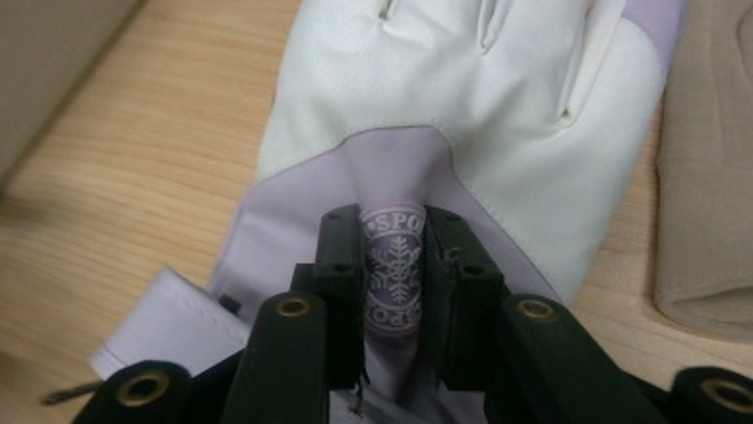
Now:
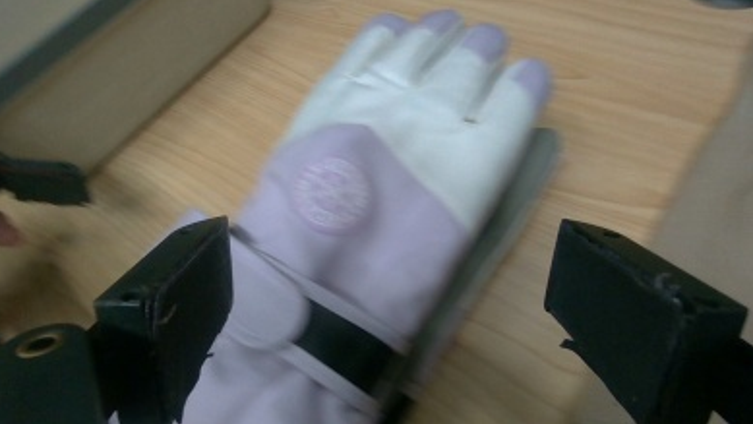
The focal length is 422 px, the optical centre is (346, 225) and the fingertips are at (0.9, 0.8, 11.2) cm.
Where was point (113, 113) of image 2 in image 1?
[0, 117]
